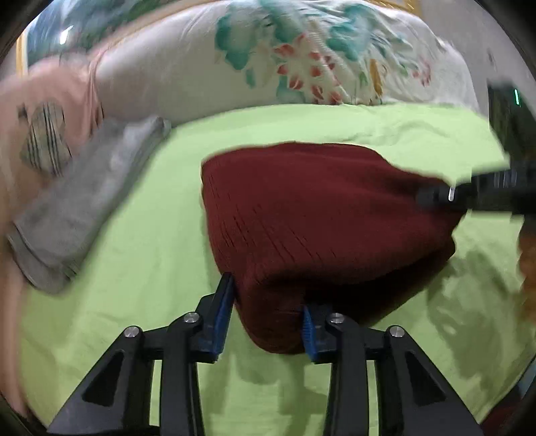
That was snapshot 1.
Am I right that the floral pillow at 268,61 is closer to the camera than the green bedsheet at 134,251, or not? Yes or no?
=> no
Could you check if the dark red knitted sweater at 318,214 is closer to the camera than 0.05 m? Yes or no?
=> no
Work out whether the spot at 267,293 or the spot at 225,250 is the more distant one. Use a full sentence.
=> Of the spot at 267,293 and the spot at 225,250, the camera is farther from the spot at 225,250.
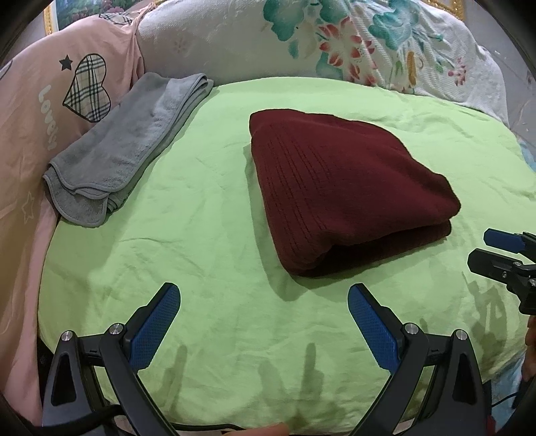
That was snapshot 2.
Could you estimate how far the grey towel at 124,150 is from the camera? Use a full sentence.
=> The range from the camera to the grey towel at 124,150 is 0.314 m.
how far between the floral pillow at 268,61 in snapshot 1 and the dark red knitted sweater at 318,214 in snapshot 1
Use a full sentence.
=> As the crow flies, the floral pillow at 268,61 in snapshot 1 to the dark red knitted sweater at 318,214 in snapshot 1 is 0.510 m.
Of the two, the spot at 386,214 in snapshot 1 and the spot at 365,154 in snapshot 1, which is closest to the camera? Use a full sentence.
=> Measured from the camera, the closer of the spot at 386,214 in snapshot 1 and the spot at 365,154 in snapshot 1 is the spot at 386,214 in snapshot 1.
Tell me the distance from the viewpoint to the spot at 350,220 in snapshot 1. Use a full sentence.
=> The scene depth at the spot at 350,220 in snapshot 1 is 0.119 m.
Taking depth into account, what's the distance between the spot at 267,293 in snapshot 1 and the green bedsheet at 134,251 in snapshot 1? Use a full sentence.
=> The vector from the spot at 267,293 in snapshot 1 to the green bedsheet at 134,251 in snapshot 1 has a length of 0.208 m.
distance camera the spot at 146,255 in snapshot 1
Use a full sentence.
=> The z-distance from the camera to the spot at 146,255 in snapshot 1 is 0.217 m.
